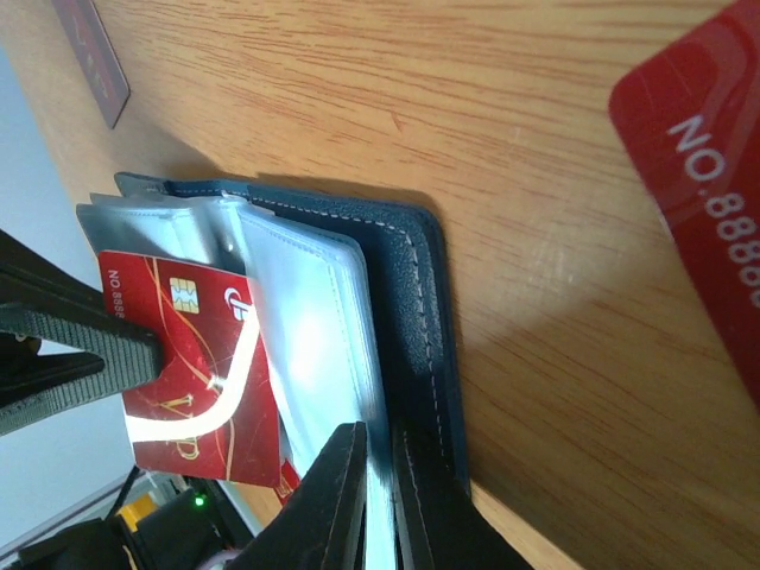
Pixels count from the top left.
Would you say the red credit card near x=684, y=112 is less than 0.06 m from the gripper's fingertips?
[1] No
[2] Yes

[1] No

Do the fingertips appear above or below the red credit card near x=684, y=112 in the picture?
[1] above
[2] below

[2] below

